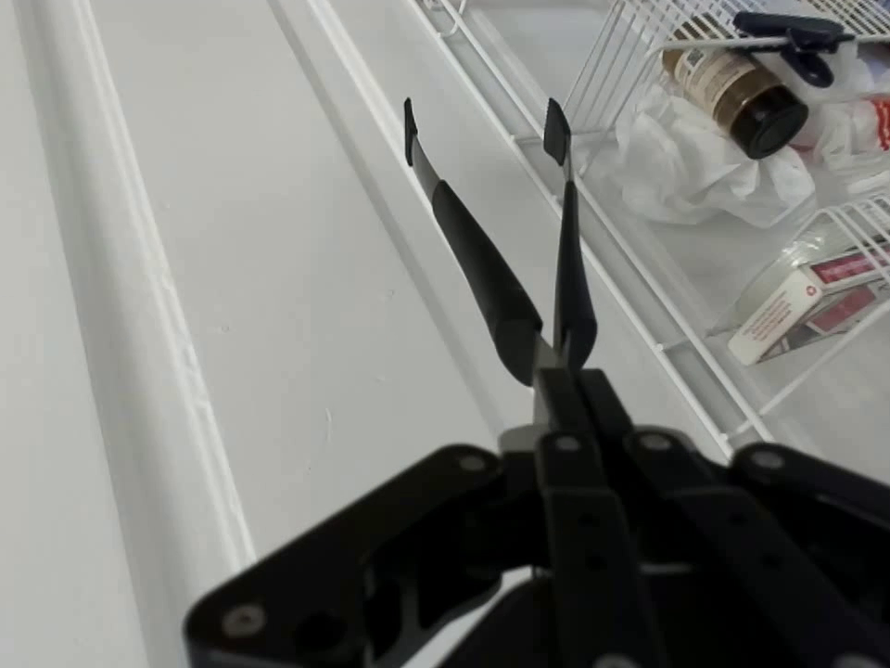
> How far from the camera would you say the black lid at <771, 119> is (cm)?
42.6 cm
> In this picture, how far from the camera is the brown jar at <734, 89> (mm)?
439 mm
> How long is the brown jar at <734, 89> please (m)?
0.089 m
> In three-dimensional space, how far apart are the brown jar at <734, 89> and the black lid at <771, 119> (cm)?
3.2 cm
